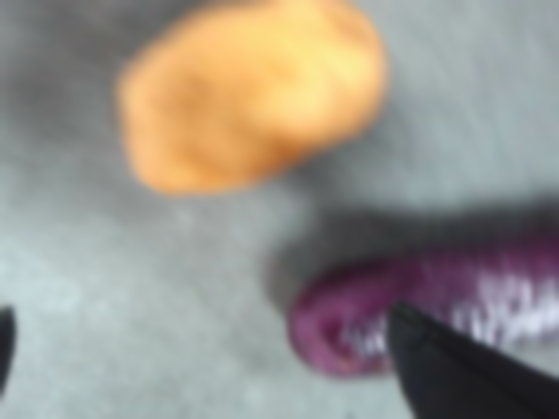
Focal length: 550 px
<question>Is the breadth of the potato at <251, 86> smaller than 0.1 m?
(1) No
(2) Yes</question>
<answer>2</answer>
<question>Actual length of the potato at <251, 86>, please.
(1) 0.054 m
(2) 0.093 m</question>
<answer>2</answer>
